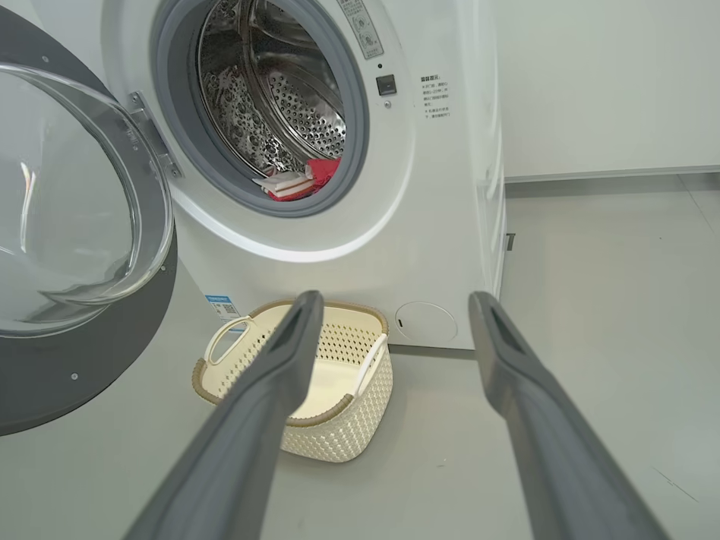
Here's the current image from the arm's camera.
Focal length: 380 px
The distance from the camera to the spot at pixel (137, 35) is 49 centimeters.
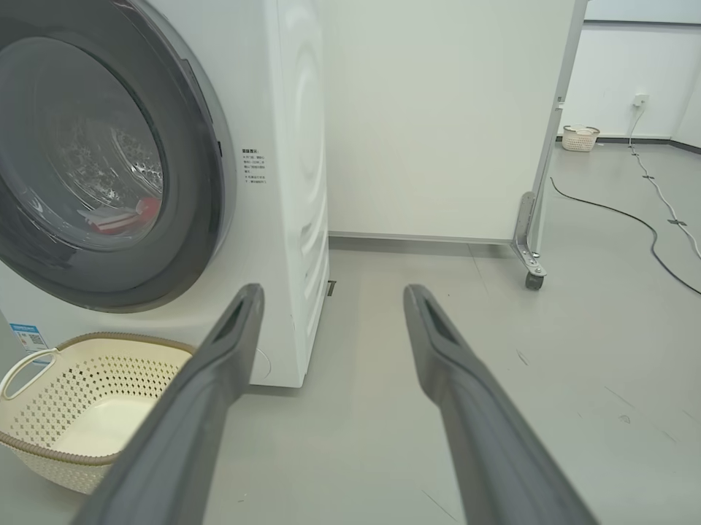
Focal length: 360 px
The distance from the camera to the spot at pixel (396, 259) is 116 centimeters.
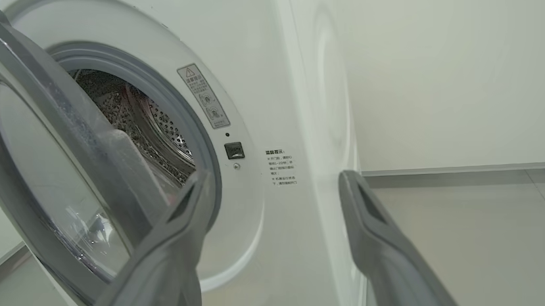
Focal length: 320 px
The distance from the camera to the spot at pixel (487, 275) is 69 centimeters.
